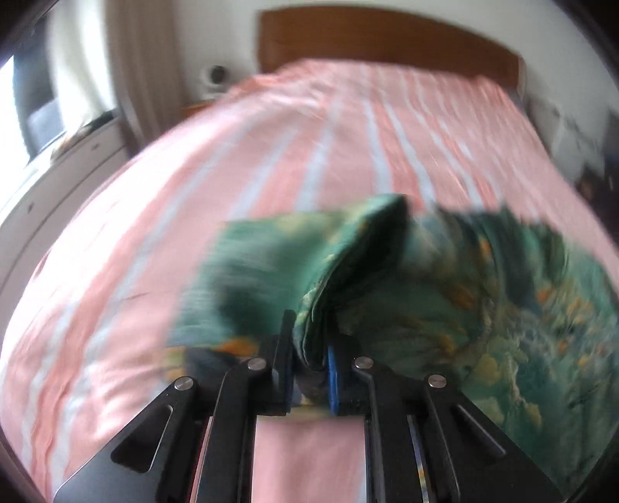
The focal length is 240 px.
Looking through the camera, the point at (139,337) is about 0.184 m away.
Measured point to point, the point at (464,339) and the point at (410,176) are 0.314 m apart.
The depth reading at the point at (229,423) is 0.049 m.
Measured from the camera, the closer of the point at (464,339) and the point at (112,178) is the point at (464,339).
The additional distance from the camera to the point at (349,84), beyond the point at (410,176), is 0.471 m.
